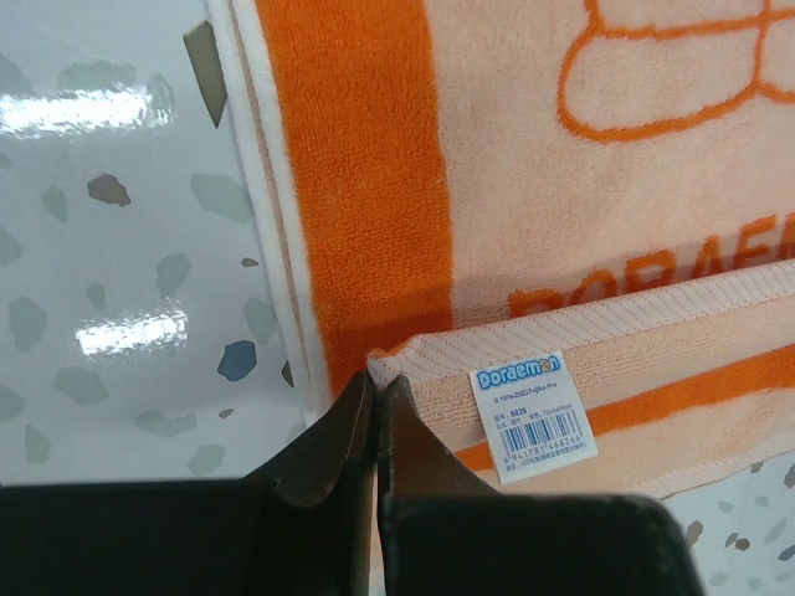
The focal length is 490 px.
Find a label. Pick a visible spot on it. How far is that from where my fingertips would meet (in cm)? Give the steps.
Where the fingertips would meet: pixel (378, 382), depth ≈ 14.8 cm
Label: pixel (533, 411), depth ≈ 15.6 cm
Ahead = object depth - fingertip depth = 15.6 - 14.8 = 0.8 cm
Right of the fingertips ≈ 4.9 cm
Down from the fingertips ≈ 1.1 cm
Total distance = sqrt(ahead^2 + right^2 + down^2) = sqrt(0.8^2 + 4.9^2 + 1.1^2) = 5.1 cm
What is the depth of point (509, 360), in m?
0.158
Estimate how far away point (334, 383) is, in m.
0.176
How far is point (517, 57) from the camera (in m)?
0.151
